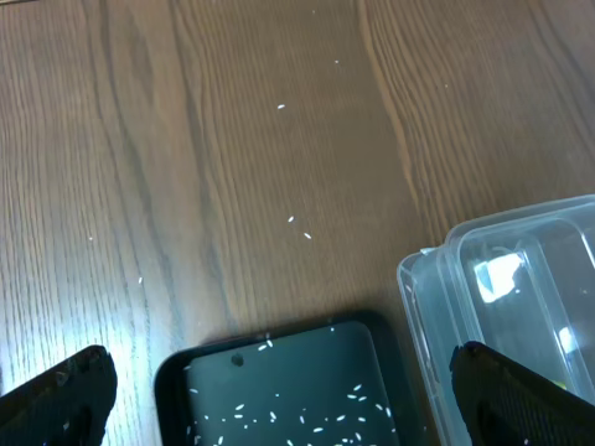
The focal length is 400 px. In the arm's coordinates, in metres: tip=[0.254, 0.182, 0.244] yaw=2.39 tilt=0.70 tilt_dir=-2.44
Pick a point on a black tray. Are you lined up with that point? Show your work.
Black tray: pixel (286, 376)
Where the gripper would land if it went straight down: (248, 334)
Offset right in the image ≈ 0.033 m
Offset up in the image ≈ -0.032 m
Image right, in the arm's axes = (cos(yaw), sin(yaw)) = (cos(2.39), sin(2.39)) = (-0.731, 0.683)
Image up, in the arm's axes = (-sin(yaw), cos(yaw)) = (-0.683, -0.731)
Move = offset right * image right + offset up * image up = 0.033 * (-0.731, 0.683) + (-0.032) * (-0.683, -0.731) = (-0.002, 0.046) m
Goal = tip + move = (0.254, 0.182) + (-0.002, 0.046) = (0.252, 0.228) m
Length of the move = sqrt((-0.002)^2 + 0.046^2) = 0.046 m
Lined up (within 0.02 m)? 0.046 >= 0.02, so no
